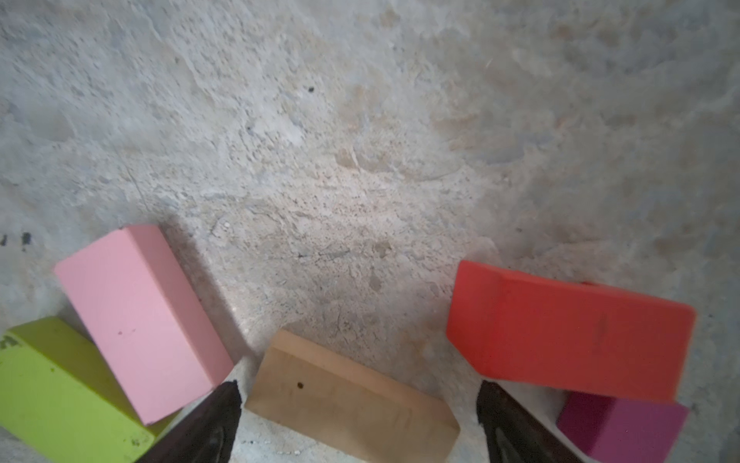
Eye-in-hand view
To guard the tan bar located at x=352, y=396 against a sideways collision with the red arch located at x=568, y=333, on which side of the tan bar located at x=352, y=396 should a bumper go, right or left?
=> Right.
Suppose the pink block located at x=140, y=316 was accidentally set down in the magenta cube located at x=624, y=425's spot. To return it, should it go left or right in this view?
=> Left.
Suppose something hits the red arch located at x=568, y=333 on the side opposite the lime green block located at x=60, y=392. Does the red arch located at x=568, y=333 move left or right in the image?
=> Left.
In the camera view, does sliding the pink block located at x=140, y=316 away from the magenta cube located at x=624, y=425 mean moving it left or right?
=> Left.
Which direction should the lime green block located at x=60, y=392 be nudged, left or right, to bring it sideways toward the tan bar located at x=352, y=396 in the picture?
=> Right.
